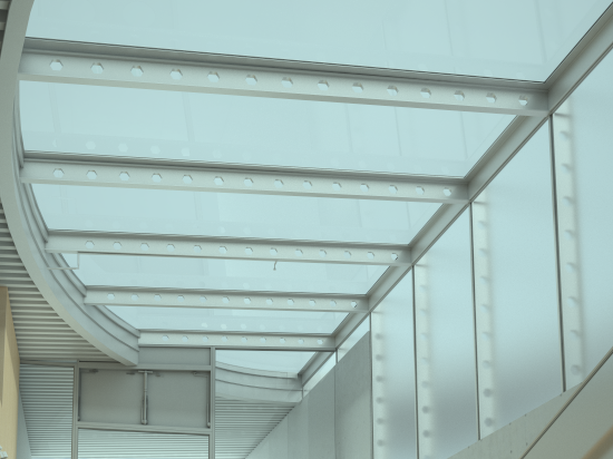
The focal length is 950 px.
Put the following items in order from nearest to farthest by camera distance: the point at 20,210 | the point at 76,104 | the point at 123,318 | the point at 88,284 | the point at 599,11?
the point at 599,11
the point at 76,104
the point at 20,210
the point at 88,284
the point at 123,318

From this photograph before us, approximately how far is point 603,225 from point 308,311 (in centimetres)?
613

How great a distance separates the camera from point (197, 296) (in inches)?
510

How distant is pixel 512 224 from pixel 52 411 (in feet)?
24.2

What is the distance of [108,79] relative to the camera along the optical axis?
8004 millimetres

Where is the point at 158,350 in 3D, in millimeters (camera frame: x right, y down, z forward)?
(-2204, 1738, 14289)

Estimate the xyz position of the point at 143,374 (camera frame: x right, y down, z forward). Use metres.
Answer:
(-2.43, 2.08, 14.11)

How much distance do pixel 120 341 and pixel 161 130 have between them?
5.23 meters

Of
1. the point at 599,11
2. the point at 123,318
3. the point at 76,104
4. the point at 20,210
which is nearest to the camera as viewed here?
the point at 599,11

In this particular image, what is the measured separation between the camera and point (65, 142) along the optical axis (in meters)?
9.29

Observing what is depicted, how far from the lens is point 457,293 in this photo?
34.3 ft

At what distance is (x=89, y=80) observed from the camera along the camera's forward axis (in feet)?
26.2

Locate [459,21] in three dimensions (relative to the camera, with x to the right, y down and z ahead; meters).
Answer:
(1.17, -1.50, 8.09)

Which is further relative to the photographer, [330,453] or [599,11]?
[330,453]

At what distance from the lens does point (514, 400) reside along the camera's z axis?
8739 mm

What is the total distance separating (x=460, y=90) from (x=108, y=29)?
2.97 metres

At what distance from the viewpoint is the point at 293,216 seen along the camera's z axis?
36.3ft

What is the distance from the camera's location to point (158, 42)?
26.4 ft

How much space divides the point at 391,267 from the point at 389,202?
1.88 metres

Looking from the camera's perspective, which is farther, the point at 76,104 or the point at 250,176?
the point at 250,176

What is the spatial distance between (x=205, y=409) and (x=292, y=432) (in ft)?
4.47

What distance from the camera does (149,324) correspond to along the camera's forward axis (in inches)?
556

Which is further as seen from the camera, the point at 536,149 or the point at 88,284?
the point at 88,284
